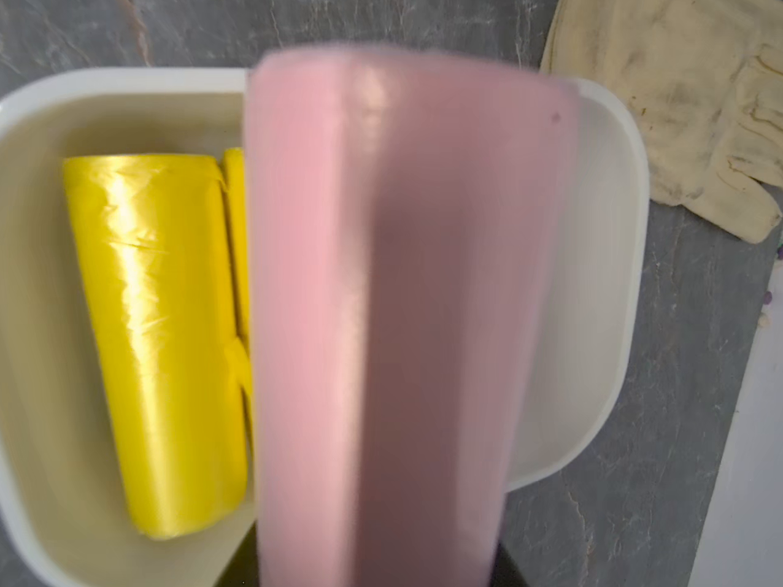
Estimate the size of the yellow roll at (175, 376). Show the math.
Real span ≈ 12.0 cm
Edges: (139, 156), (201, 528)
Span in pixels = √((201 - 139)² + (528 - 156)²) = 377 px
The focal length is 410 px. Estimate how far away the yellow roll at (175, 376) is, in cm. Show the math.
Distance from the camera = focal length × real span / span in pixels = 410 × 12.0 / 377 = 13.1 cm
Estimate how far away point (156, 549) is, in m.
0.153
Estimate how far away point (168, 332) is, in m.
0.132
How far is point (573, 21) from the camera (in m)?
0.212
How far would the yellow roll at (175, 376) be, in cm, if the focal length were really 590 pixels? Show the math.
Distance from the camera = focal length × real span / span in pixels = 590 × 12.0 / 377 = 18.8 cm
